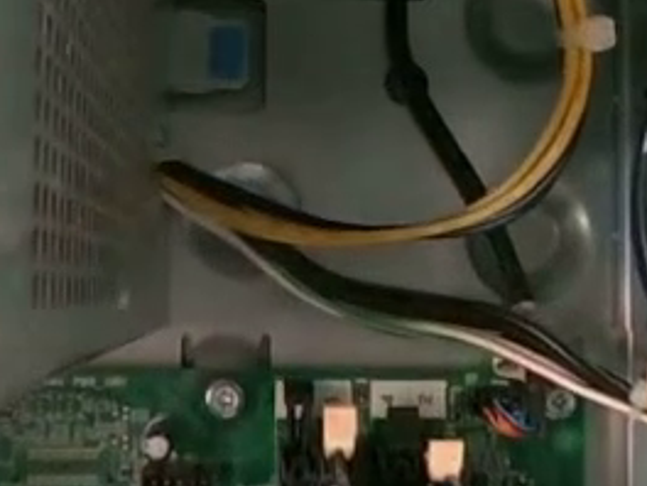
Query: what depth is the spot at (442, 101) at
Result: around 22.5 centimeters
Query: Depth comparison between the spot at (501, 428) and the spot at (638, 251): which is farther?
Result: the spot at (501, 428)
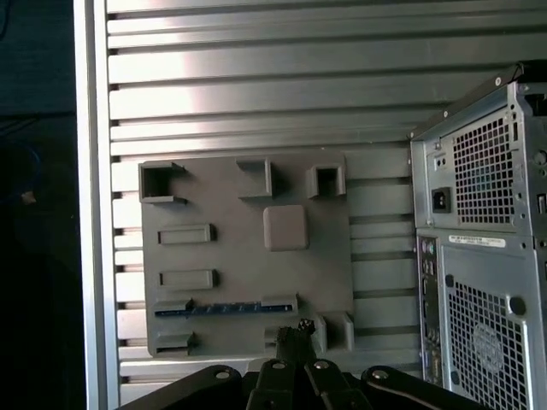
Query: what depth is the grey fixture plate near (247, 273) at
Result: around 35.4 centimeters
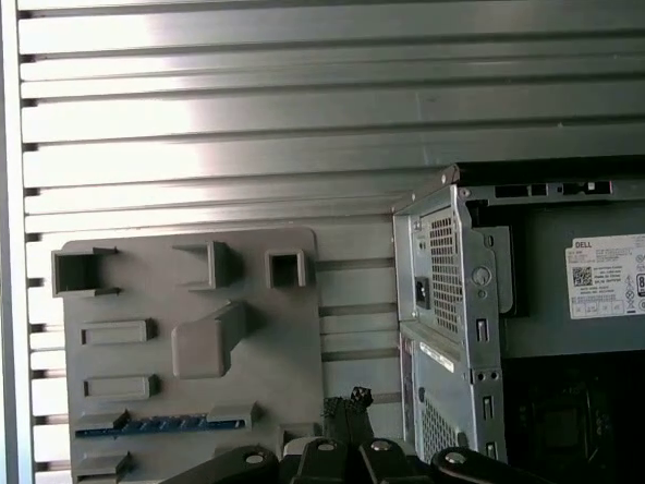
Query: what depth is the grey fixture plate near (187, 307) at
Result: around 36.7 centimeters
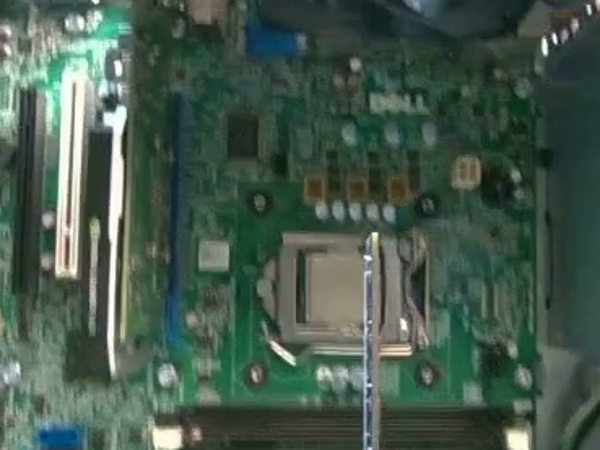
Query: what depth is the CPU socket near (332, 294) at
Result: around 27.8 centimeters
